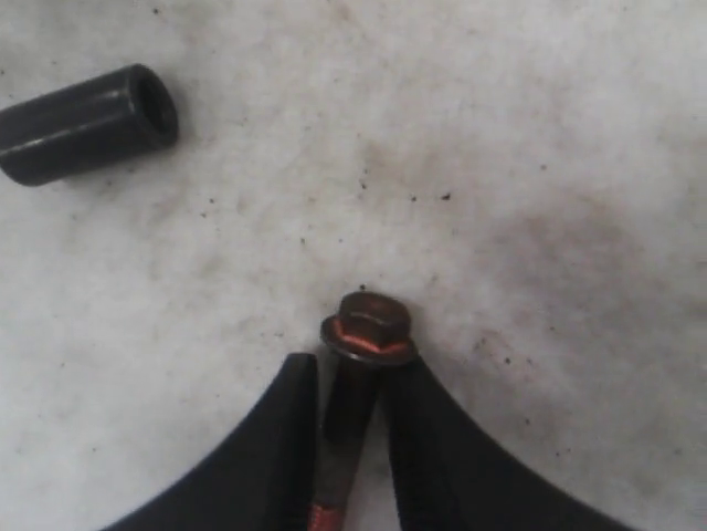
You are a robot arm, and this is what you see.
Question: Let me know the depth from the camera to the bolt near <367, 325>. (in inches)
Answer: ~4.2 inches.

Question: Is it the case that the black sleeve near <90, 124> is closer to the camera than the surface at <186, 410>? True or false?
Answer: True.

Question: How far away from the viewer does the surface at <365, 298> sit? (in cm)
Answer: ~11.5 centimetres.

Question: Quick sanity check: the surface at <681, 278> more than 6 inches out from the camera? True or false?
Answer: False.

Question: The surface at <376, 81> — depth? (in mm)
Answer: ~113 millimetres.

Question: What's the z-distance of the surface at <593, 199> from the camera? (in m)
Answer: ~0.109 metres.

